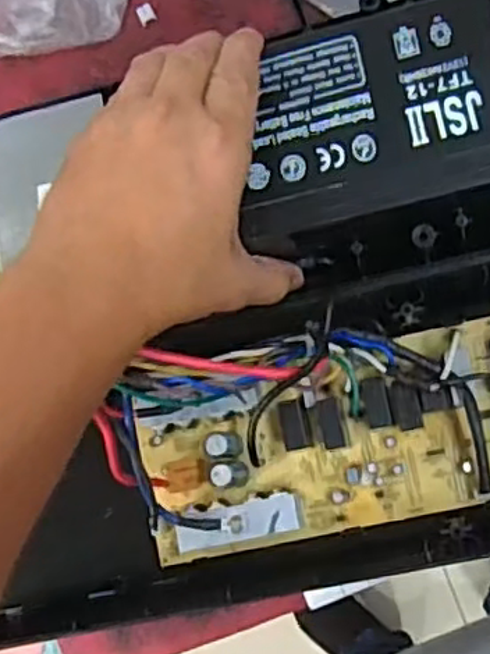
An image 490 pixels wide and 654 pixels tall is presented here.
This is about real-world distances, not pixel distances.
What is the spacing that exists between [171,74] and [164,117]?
0.093ft

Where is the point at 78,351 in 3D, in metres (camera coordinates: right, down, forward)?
(-0.060, 0.009, 0.309)

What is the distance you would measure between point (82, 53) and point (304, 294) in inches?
9.79

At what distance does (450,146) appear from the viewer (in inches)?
14.41

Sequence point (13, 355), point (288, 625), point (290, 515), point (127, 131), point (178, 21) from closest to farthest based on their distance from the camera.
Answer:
1. point (13, 355)
2. point (127, 131)
3. point (290, 515)
4. point (178, 21)
5. point (288, 625)

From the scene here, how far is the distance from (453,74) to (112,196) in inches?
6.38

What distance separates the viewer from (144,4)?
21.67 inches

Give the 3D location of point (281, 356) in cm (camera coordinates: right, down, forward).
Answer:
(2.0, 1.6, 43.7)

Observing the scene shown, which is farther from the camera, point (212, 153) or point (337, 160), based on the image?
point (337, 160)

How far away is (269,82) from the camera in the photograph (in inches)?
15.34

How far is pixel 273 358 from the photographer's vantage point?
1.432 feet

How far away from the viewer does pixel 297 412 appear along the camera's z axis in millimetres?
464

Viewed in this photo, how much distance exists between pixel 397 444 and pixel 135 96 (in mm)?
239

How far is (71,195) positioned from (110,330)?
0.07 m

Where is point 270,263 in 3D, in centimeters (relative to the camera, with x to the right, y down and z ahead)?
(1.3, -3.0, 39.4)

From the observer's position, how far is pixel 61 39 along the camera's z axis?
1.836ft

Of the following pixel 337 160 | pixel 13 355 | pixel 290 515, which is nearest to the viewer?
pixel 13 355

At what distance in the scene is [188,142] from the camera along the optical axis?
1.117 ft

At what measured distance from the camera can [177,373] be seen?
0.42 meters

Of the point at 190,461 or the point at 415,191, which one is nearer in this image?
the point at 415,191

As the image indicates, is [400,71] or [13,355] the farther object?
[400,71]

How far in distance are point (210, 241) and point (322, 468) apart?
18.3cm

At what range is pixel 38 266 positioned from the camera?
33.2 cm
